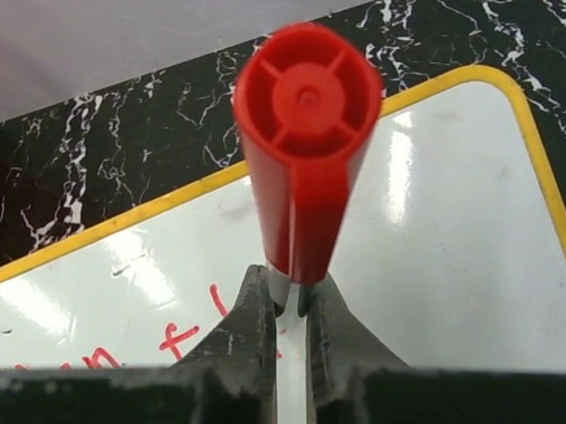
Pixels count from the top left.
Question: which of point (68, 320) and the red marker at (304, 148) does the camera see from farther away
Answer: point (68, 320)

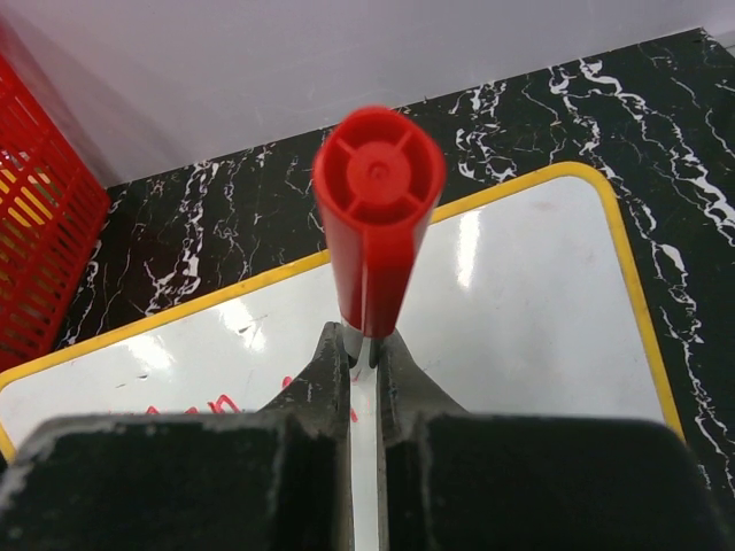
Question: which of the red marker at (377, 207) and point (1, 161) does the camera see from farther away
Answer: point (1, 161)

